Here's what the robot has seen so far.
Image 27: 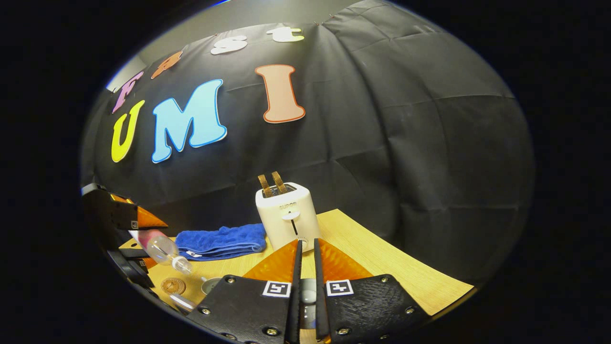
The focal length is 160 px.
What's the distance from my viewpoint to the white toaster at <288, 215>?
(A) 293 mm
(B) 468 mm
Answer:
(A) 293 mm
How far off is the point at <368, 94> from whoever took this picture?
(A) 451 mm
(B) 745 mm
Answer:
(A) 451 mm
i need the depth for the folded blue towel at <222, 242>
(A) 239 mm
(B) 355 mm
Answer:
(B) 355 mm
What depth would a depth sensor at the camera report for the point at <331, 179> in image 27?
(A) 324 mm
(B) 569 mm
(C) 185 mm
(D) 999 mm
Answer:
(B) 569 mm
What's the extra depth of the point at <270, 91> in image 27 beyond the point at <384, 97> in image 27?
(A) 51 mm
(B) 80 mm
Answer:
(B) 80 mm
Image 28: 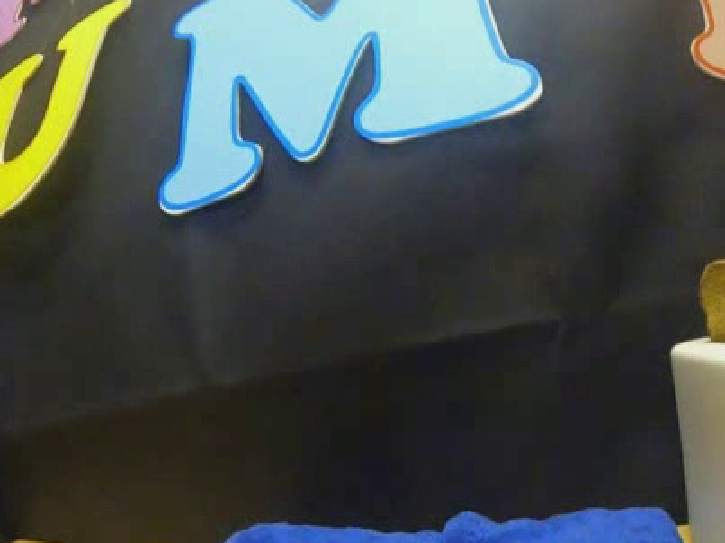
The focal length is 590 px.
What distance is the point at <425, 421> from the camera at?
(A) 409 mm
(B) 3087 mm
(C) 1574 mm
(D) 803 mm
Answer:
(A) 409 mm
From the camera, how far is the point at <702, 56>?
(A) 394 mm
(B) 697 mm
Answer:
(A) 394 mm
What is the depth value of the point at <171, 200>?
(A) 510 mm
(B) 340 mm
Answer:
(A) 510 mm
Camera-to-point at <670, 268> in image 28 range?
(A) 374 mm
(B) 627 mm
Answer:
(A) 374 mm
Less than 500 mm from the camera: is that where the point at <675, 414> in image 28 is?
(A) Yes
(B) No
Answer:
(A) Yes
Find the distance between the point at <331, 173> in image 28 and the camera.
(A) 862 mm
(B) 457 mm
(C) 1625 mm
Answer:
(B) 457 mm
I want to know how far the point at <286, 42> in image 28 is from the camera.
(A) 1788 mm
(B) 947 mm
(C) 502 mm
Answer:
(C) 502 mm
